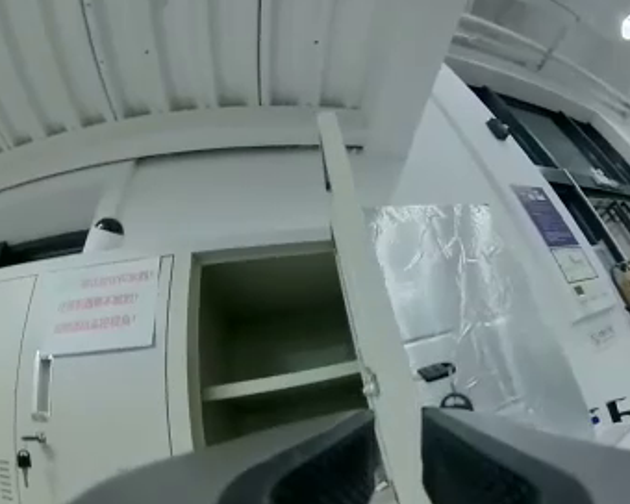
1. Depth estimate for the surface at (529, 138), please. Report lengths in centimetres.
Looks like 239.2 centimetres.
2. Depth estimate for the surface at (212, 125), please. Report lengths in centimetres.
Looks like 129.1 centimetres.
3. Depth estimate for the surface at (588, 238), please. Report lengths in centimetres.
Looks like 174.2 centimetres.
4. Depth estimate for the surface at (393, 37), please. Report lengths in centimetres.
Looks like 93.9 centimetres.
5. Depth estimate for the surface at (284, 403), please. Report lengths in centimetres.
Looks like 66.8 centimetres.
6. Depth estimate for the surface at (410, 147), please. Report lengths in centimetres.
Looks like 135.8 centimetres.
